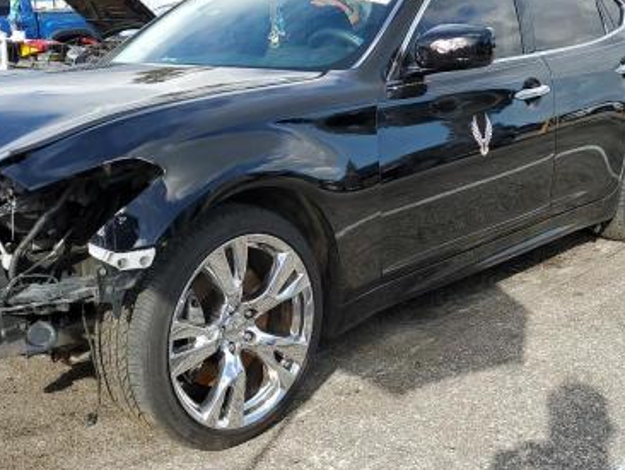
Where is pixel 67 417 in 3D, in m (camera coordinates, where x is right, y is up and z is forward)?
(-0.88, -0.66, 3.29)

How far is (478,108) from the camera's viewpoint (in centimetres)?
384

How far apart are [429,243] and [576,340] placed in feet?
2.70

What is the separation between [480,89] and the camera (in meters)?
3.87

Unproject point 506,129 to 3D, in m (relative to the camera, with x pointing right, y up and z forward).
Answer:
(0.85, 0.47, 4.00)

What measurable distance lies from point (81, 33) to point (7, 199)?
12942 millimetres

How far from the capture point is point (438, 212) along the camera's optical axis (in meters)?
3.71

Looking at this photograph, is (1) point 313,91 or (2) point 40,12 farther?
(2) point 40,12

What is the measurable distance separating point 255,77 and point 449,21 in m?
0.99

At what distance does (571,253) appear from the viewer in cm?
524

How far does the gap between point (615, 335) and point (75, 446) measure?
2339mm

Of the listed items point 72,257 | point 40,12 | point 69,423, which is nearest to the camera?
point 72,257

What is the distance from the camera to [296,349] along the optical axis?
10.6ft

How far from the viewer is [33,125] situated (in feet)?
9.06

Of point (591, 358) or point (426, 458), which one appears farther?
point (591, 358)

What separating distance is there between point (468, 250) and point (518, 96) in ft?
2.41

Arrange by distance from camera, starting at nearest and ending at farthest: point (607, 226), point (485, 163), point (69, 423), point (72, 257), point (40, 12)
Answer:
point (72, 257)
point (69, 423)
point (485, 163)
point (607, 226)
point (40, 12)

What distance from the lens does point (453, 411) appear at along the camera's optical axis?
333 cm

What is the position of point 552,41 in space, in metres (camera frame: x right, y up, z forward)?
(1.18, 0.95, 4.48)

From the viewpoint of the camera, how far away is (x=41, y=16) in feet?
48.5

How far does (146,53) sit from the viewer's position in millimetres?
4181

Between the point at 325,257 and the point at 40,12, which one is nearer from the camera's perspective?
the point at 325,257

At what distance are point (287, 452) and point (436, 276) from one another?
112cm
